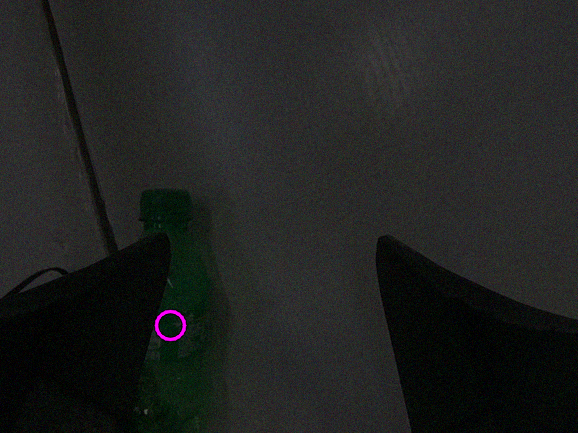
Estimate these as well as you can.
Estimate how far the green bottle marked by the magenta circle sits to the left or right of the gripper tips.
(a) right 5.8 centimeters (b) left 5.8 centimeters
b
